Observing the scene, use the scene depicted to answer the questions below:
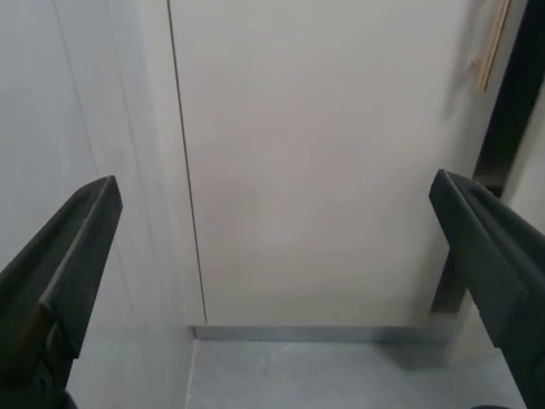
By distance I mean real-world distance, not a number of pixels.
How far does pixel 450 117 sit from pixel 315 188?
216mm

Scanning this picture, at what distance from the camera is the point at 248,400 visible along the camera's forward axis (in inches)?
31.28

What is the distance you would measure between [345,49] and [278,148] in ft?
0.518

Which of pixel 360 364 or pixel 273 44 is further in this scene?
pixel 360 364

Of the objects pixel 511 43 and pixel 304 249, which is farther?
pixel 304 249

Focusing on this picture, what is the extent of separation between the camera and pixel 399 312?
2.825 ft

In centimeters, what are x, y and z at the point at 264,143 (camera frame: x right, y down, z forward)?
(-1.4, -8.6, 59.2)

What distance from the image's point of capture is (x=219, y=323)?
850mm

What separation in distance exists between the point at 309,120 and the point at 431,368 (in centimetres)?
61.9

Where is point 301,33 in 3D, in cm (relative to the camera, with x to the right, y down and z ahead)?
(3.3, -20.5, 50.6)

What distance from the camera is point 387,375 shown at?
2.843ft

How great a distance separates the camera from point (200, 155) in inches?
23.44

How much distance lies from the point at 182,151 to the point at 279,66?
178 millimetres

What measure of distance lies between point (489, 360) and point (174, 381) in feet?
2.187

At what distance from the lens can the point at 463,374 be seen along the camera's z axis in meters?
0.883

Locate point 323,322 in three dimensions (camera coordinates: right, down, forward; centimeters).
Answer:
(10.2, 24.1, 86.9)

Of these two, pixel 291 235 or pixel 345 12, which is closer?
pixel 345 12

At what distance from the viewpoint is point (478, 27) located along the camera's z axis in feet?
1.699

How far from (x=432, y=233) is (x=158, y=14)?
547mm

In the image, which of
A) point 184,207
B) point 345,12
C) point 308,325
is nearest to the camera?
point 345,12

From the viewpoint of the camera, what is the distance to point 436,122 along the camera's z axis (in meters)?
0.609

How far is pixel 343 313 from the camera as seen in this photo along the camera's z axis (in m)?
0.853

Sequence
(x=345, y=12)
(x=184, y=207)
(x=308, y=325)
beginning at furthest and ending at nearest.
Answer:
(x=308, y=325) → (x=184, y=207) → (x=345, y=12)
